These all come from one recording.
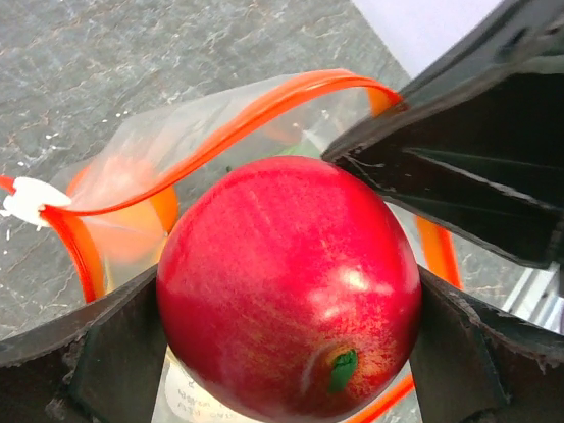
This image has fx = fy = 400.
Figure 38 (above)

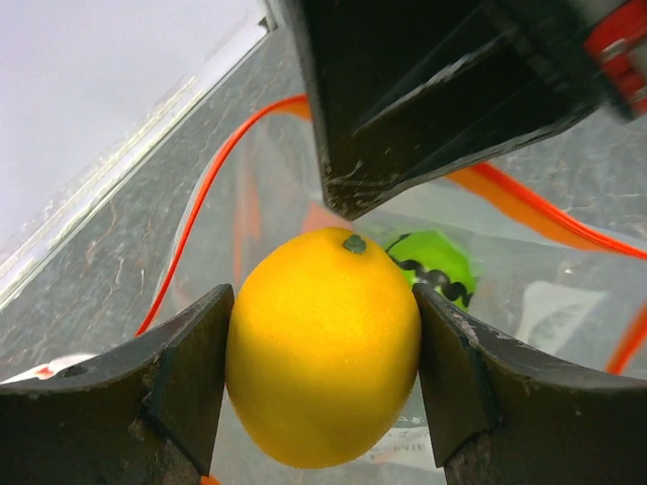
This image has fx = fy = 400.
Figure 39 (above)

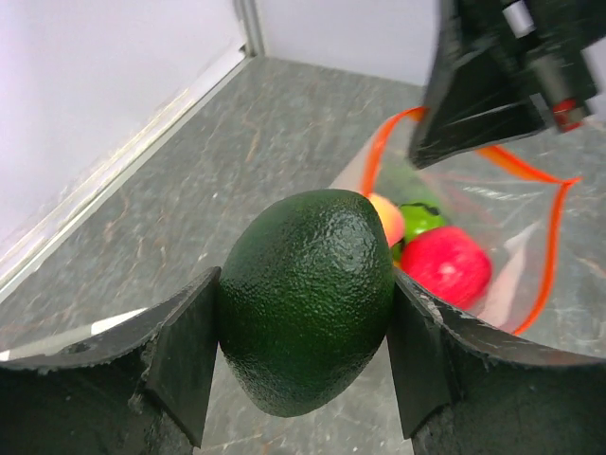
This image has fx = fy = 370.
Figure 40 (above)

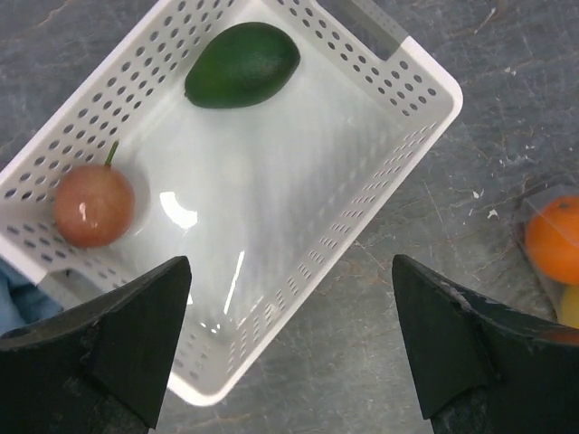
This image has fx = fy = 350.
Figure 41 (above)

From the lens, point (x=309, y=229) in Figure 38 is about ten centimetres away.
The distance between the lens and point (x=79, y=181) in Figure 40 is fifty-eight centimetres.
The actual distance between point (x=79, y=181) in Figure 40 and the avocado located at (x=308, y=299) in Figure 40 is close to sixty-one centimetres.
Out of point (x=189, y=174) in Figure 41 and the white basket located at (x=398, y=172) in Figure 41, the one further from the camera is point (x=189, y=174) in Figure 41.
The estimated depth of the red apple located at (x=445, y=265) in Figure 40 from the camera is thirty-two centimetres.
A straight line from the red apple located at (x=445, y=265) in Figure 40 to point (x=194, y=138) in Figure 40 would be forty-nine centimetres long.
